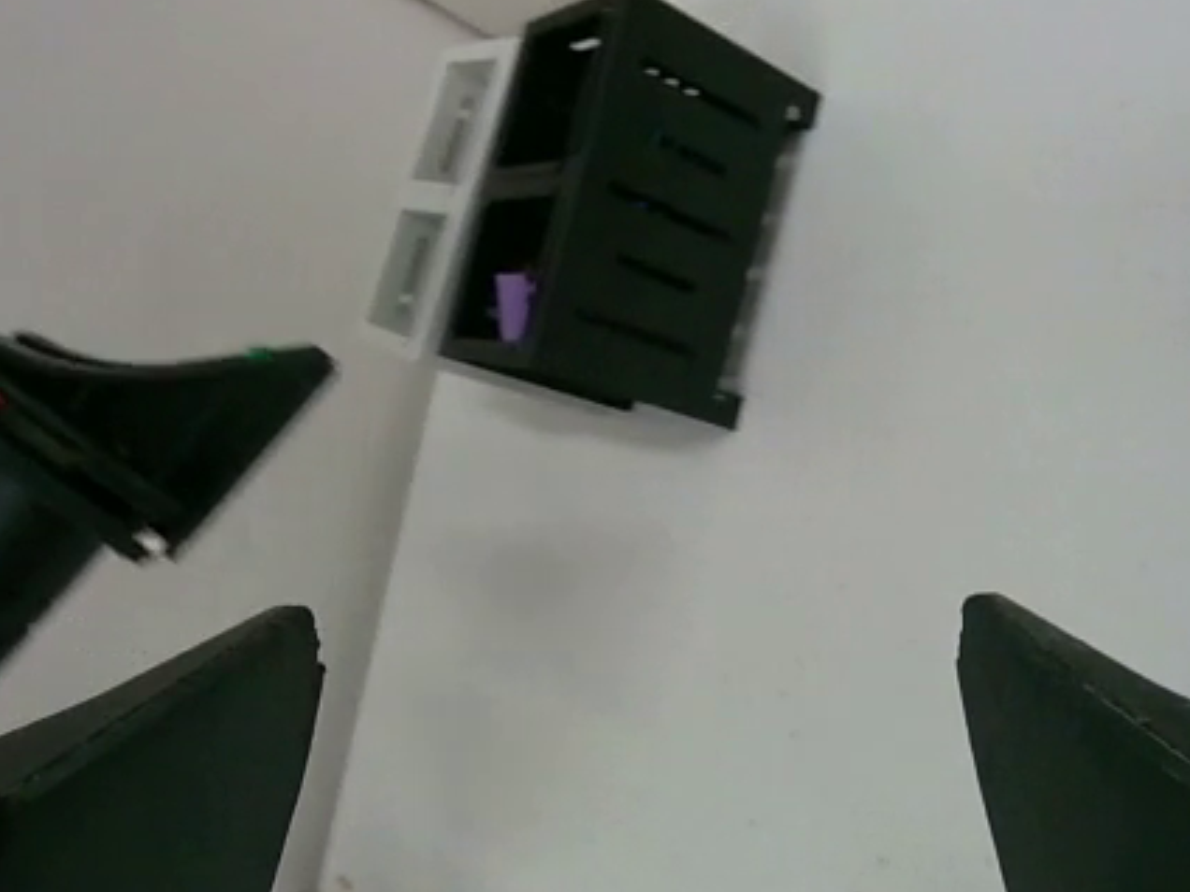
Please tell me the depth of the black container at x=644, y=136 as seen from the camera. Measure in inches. 20.9 inches.
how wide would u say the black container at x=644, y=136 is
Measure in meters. 0.148 meters.
